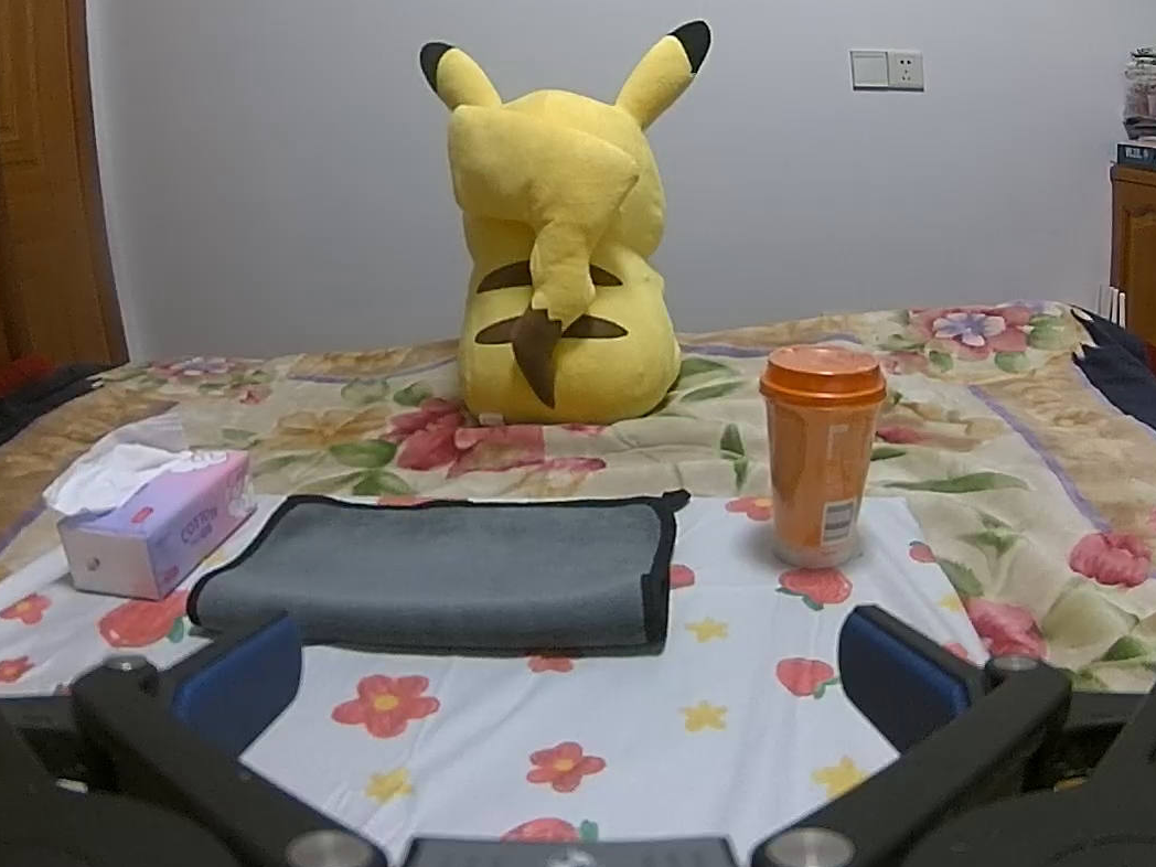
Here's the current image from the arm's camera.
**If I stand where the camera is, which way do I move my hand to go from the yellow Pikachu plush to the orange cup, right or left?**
Right

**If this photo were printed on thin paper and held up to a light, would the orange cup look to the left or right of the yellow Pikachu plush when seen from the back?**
Left

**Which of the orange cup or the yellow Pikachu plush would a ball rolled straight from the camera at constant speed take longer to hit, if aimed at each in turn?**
The yellow Pikachu plush

